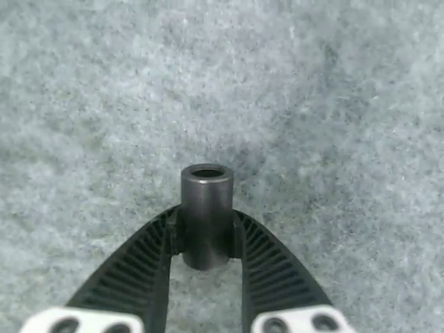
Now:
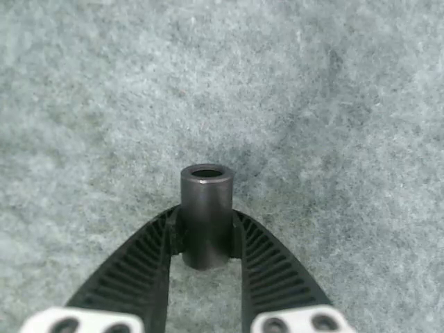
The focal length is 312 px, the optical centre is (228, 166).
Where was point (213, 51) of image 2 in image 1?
[206, 52]
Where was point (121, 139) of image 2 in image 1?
[118, 143]
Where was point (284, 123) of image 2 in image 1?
[280, 120]
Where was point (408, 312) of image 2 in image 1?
[416, 306]
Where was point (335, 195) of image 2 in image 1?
[335, 190]
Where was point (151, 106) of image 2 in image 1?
[147, 109]
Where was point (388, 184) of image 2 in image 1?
[389, 177]
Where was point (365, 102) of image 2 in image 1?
[362, 95]
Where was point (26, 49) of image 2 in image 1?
[22, 58]
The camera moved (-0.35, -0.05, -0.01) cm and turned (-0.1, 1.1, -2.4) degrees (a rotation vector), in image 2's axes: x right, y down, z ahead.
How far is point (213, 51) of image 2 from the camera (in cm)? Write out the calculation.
In image 1: (206, 52)
Lens distortion: small
With the camera's turn undone = (206, 52) rotated by (0.1, -1.1, 2.4) degrees = (205, 50)
Disparity in x = 205 - 213 = -8 px, too small to triangulate
Depth by eye ≈ 14.0 cm
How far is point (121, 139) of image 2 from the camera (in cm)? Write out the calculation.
In image 1: (118, 143)
Lens distortion: small
With the camera's turn undone = (118, 143) rotated by (0.1, -1.1, 2.4) degrees = (112, 138)
Disparity in x = 112 - 121 = -9 px, too small to triangulate
Depth by eye ≈ 13.1 cm
